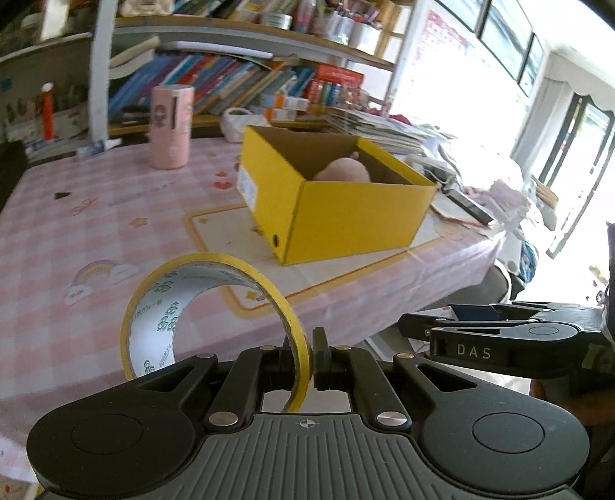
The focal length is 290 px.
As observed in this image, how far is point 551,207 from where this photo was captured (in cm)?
241.5

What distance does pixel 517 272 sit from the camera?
1.136 metres

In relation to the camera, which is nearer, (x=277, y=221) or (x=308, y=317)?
(x=308, y=317)

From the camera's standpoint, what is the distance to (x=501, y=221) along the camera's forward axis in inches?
37.85

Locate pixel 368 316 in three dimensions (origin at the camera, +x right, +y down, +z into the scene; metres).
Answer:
(0.088, 0.076, 0.419)

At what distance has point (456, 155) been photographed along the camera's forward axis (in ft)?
4.916

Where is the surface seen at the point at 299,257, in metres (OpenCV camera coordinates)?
(-0.012, -0.011, 0.361)

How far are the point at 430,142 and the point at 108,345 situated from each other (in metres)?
0.985

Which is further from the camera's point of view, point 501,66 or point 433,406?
point 501,66

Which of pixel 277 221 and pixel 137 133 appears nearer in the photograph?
pixel 277 221

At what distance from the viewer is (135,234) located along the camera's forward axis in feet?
1.099

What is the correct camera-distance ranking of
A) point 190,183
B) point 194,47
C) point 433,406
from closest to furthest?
point 433,406 < point 190,183 < point 194,47

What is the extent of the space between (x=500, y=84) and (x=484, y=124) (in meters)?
0.425

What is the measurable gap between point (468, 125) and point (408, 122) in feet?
4.141

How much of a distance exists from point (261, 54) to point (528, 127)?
3.545 metres

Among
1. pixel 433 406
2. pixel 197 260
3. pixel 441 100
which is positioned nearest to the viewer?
pixel 433 406

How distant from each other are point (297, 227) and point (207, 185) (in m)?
0.245

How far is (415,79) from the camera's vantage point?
126.8 centimetres

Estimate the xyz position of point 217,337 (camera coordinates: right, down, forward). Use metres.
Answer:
(-0.087, 0.068, 0.259)

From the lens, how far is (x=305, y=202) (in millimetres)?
303

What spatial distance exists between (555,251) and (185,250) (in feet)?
13.461

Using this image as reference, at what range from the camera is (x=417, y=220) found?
432 mm

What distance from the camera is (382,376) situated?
0.078m
